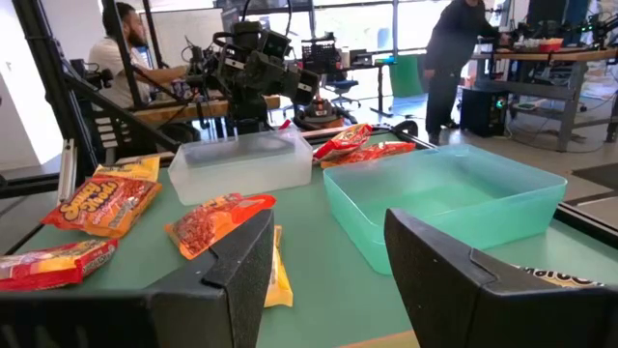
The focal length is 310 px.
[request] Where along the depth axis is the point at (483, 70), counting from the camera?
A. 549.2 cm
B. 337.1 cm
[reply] B.
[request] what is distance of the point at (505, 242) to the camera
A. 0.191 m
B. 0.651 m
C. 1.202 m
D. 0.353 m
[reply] D.
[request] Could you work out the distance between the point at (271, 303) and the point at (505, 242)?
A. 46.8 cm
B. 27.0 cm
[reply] B.
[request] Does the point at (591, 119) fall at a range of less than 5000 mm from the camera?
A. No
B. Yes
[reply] B.
